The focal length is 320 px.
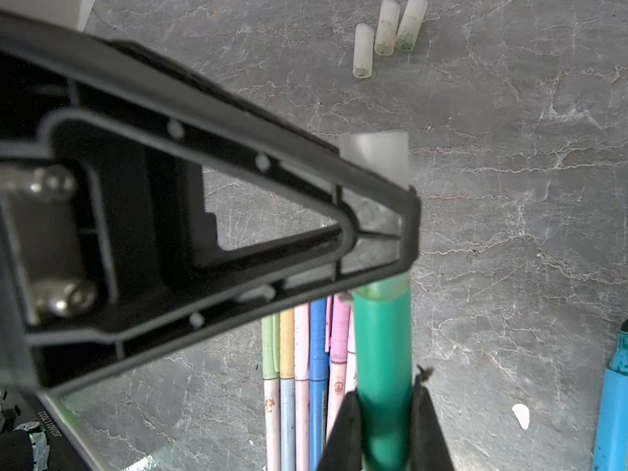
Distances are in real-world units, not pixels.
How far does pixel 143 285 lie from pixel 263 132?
0.044m

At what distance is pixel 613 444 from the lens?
0.133 m

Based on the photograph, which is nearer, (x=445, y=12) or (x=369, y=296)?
(x=369, y=296)

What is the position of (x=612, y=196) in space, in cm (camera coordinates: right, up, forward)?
(16.8, 2.0, 15.3)

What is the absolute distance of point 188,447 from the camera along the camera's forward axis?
1.025 ft

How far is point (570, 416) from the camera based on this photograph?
15.4cm

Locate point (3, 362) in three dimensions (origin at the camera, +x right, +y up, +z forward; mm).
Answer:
(-55, -21, 74)

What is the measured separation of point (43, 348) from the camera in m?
0.074

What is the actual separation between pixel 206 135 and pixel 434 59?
22.2 cm

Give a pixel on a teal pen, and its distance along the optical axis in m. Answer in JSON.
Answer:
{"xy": [383, 337], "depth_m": 0.081}

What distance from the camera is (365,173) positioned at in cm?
6.4

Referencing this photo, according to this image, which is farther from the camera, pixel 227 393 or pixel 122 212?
pixel 227 393

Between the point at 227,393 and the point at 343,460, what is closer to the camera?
the point at 343,460

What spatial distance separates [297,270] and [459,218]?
165mm

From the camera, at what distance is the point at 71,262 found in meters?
0.076

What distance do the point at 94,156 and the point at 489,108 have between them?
0.702ft

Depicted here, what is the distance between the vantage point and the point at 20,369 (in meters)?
0.074

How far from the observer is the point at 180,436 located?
0.319m

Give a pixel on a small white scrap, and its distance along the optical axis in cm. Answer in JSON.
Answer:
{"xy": [521, 415], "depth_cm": 16.8}
